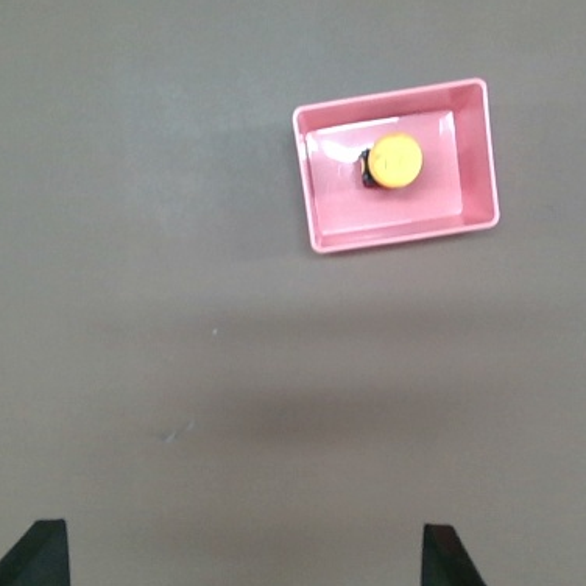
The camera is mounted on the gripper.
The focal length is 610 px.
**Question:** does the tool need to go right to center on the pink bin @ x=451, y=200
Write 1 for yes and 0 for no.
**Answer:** 1

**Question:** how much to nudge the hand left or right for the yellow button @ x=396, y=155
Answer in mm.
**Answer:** 90 mm right.

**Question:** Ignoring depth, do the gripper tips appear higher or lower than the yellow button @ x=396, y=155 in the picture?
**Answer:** Lower.

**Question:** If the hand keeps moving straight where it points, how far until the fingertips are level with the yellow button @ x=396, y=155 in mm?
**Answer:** Roughly 289 mm.

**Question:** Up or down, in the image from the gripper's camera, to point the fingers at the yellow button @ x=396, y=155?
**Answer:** Up.

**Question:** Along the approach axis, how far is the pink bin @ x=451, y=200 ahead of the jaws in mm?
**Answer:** Roughly 370 mm.

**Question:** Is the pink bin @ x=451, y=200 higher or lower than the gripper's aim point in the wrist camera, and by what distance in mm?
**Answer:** 121 mm up.

